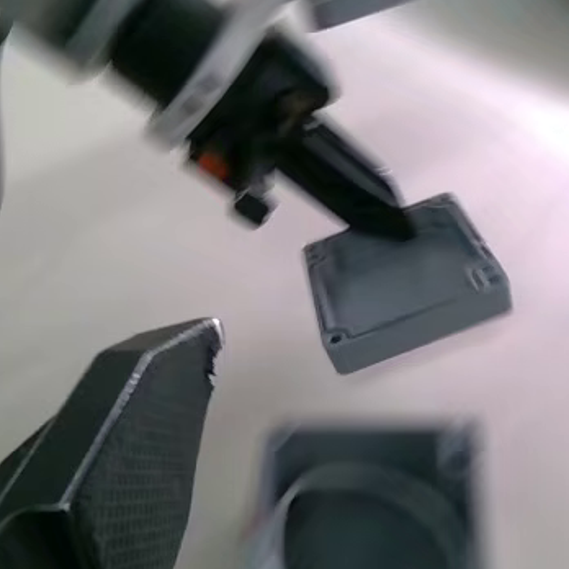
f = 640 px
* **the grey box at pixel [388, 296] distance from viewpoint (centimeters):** 24.4
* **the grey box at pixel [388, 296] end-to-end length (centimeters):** 7.1
